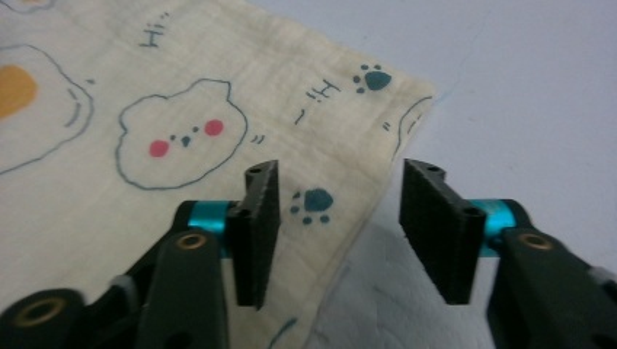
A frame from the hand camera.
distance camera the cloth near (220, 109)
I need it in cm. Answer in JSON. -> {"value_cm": 13.5}
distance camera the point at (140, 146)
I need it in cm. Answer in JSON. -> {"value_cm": 11.2}
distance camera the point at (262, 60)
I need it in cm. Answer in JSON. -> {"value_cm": 14.9}
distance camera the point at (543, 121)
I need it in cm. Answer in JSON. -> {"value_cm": 13.5}
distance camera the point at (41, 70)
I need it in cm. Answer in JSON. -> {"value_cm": 14.4}
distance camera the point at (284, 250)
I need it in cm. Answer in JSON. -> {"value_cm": 10.7}
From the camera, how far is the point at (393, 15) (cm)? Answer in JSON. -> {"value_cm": 16.6}
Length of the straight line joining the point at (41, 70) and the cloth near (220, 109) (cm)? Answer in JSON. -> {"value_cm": 8.7}
